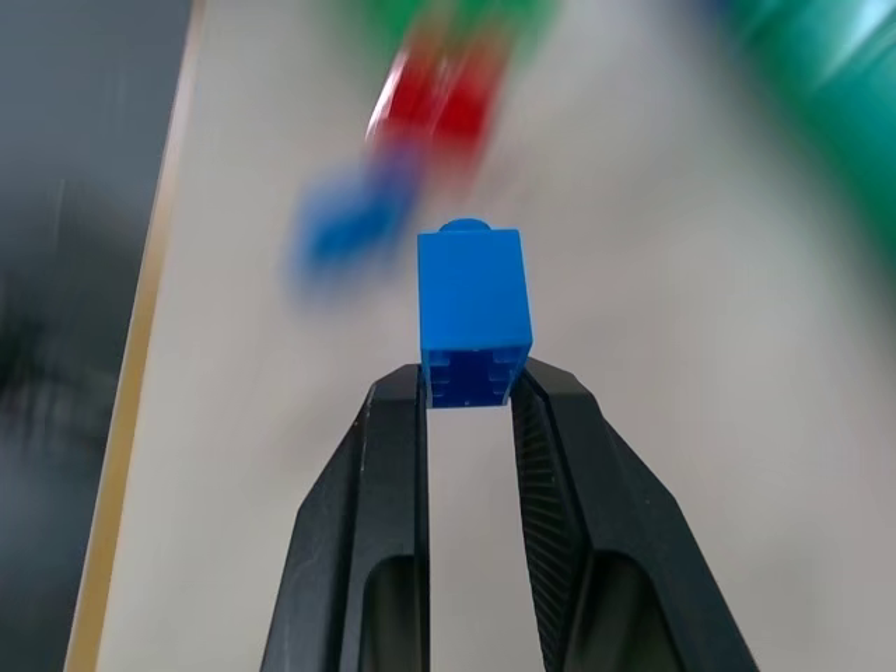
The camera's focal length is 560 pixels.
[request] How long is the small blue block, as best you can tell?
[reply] 1.3 in
